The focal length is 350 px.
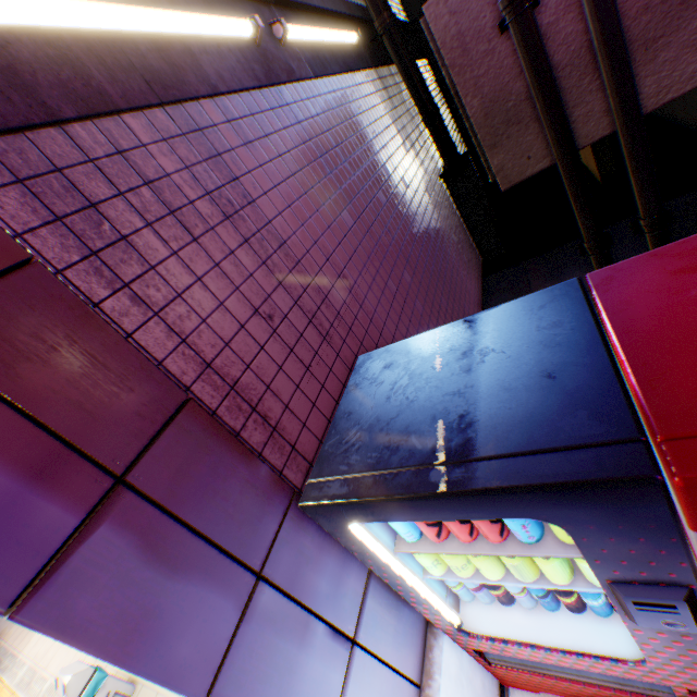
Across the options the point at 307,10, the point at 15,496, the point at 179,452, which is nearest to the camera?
the point at 15,496

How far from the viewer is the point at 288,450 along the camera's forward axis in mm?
1630

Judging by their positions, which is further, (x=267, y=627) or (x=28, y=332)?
(x=267, y=627)

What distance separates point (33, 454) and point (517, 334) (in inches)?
60.1

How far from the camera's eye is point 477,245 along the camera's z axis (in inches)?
245

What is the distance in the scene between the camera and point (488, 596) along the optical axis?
181 centimetres

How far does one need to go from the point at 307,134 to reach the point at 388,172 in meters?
1.51

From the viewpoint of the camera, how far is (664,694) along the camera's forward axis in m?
1.52

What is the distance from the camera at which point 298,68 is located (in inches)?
115

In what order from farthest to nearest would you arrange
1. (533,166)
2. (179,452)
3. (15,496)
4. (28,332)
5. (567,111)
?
(533,166) > (567,111) > (179,452) > (28,332) > (15,496)

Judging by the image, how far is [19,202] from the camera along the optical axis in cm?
109

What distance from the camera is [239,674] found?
3.51ft

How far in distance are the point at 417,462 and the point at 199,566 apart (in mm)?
752

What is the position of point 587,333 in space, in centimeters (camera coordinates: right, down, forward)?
(78, -5, 113)

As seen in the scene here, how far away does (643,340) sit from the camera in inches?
39.2

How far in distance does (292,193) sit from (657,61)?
3.83 metres

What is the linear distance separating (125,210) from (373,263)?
6.33 ft

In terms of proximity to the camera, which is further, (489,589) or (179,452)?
(489,589)

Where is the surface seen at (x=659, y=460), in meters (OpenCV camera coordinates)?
(0.81, 0.29, 0.91)

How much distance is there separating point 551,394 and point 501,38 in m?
4.18

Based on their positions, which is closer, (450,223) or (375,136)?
(375,136)

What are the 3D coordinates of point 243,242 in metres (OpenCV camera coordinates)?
(-0.55, -0.55, 1.81)

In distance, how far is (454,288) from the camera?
15.4 feet
